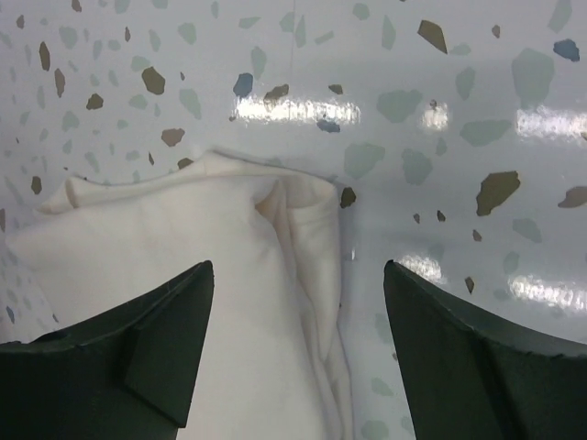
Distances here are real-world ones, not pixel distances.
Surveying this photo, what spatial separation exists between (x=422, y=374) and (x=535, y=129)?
12.3cm

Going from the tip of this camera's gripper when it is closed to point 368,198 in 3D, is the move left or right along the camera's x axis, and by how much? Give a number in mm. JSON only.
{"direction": "right", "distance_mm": 38}

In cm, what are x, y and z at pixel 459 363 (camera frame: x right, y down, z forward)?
(3.4, 3.0, 7.7)

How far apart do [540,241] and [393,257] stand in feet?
0.229

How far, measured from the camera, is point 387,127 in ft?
0.604

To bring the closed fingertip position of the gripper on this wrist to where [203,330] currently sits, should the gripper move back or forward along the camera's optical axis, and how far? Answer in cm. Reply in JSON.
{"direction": "back", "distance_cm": 2.0}

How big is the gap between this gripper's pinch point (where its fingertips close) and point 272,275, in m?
0.056

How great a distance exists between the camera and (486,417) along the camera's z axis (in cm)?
6.8

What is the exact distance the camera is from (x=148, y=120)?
248 mm

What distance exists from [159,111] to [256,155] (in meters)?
0.080

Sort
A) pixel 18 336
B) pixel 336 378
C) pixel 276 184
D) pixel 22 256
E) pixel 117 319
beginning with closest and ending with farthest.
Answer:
pixel 117 319, pixel 276 184, pixel 336 378, pixel 22 256, pixel 18 336

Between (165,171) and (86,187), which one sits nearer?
(165,171)

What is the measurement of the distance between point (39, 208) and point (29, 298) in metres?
0.119

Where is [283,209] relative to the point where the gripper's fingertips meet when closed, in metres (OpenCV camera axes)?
(-0.008, -0.027, 0.057)

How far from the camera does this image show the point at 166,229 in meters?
0.246

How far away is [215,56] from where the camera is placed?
21.4 cm

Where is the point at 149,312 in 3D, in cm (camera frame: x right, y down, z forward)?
(-3.8, 2.2, 9.0)

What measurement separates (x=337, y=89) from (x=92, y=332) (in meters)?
0.162

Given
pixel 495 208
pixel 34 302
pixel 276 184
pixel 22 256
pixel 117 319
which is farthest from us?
pixel 34 302

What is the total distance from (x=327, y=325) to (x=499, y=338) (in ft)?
0.538

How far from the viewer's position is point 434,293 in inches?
4.10

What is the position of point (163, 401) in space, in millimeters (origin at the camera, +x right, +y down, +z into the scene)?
(-36, 46, 94)

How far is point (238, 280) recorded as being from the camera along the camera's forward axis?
21.7 centimetres

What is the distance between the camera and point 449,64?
0.165m

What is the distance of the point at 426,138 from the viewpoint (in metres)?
0.178

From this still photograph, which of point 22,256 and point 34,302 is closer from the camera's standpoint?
point 22,256

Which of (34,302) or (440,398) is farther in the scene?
(34,302)
